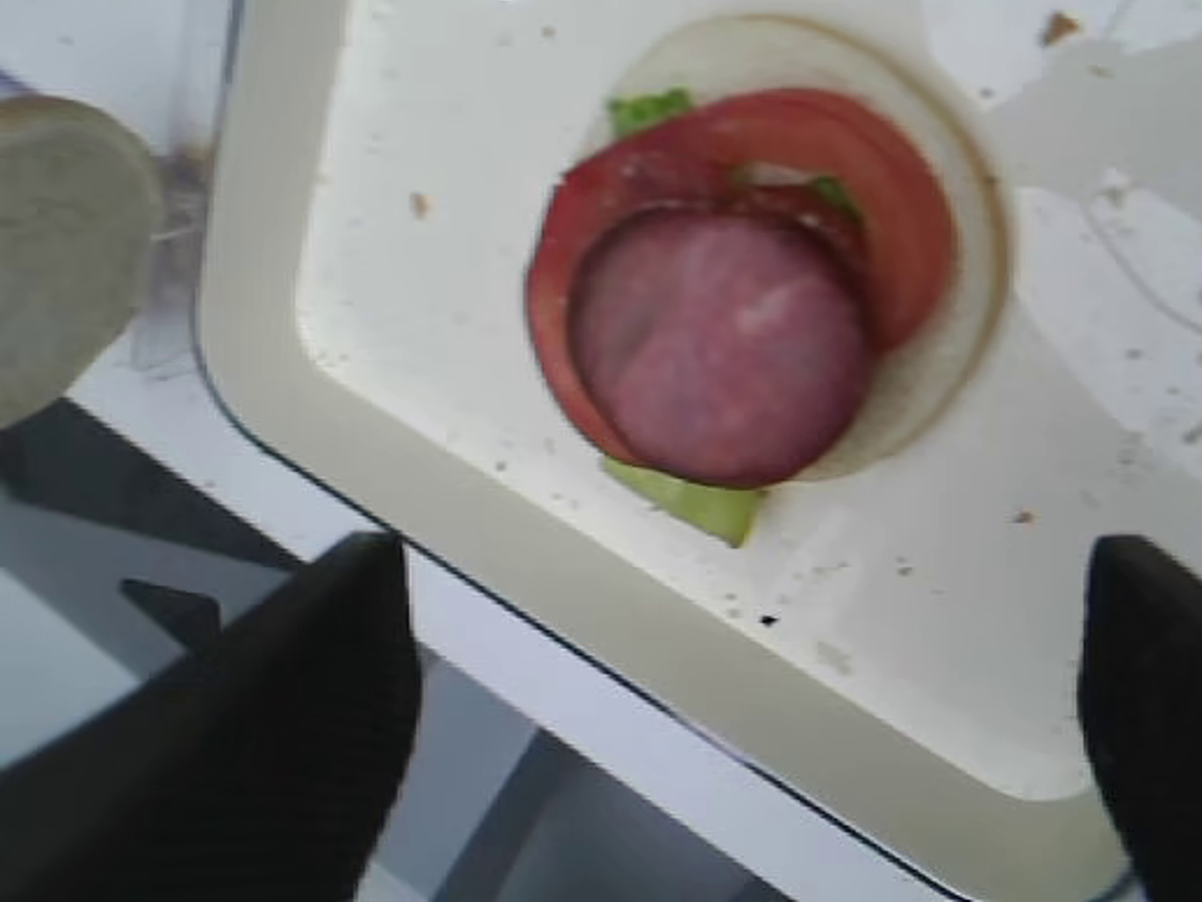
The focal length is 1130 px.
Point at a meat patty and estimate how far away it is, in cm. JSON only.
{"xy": [721, 333], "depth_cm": 20.7}
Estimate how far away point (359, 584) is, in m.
0.10
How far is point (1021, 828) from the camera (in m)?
0.25
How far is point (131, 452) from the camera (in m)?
0.42
